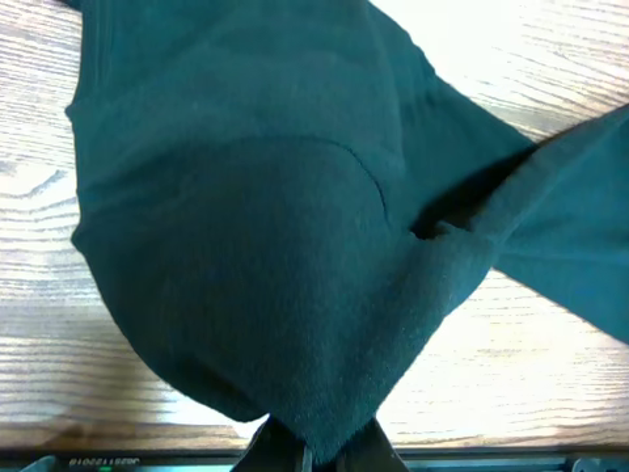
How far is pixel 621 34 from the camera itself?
38.2 cm

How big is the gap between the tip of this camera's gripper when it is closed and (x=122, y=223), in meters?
0.237

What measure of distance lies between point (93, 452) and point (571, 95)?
1.603ft

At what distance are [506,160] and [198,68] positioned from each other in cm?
26.1

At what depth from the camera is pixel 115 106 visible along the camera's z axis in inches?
11.54

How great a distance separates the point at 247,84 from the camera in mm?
299

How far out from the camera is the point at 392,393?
36.9cm

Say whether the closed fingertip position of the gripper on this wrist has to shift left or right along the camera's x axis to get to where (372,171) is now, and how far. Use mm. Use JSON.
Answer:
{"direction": "right", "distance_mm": 42}

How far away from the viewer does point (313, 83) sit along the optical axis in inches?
12.15

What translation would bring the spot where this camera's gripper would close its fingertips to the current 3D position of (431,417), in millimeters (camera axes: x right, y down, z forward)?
(104, 129, 284)

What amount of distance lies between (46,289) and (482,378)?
36.7 cm

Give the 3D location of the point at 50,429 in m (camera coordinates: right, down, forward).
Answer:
(-0.194, 0.142, 0.314)

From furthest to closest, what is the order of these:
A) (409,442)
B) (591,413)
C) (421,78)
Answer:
(591,413) → (409,442) → (421,78)

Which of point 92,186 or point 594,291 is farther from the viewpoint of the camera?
point 594,291

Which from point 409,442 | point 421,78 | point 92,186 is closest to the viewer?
point 92,186

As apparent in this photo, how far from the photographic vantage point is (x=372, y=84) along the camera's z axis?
32.3 cm

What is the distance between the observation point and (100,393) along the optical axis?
319 mm

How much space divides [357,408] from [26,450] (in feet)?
1.120

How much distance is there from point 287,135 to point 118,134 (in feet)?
0.378

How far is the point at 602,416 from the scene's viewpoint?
41.8 cm

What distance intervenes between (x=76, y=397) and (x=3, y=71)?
0.234 m

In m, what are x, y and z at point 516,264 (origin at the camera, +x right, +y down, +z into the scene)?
(0.183, 0.025, 0.379)

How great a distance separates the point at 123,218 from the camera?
11.39 inches

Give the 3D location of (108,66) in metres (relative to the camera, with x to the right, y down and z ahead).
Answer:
(-0.141, -0.116, 0.293)

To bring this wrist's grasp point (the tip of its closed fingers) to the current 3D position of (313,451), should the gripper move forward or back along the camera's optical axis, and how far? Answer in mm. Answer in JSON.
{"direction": "back", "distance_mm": 30}

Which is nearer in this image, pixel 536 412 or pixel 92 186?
pixel 92 186

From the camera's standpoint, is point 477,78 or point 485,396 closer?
point 477,78
